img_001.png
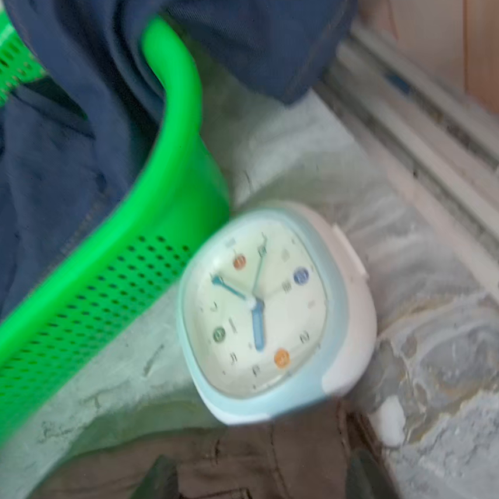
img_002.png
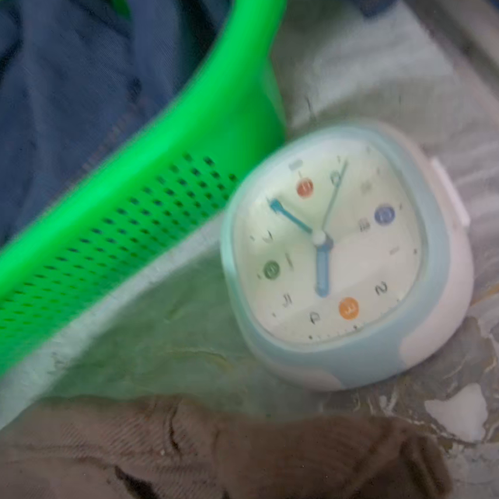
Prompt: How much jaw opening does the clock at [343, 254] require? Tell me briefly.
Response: I'd put it at 3.8 inches.

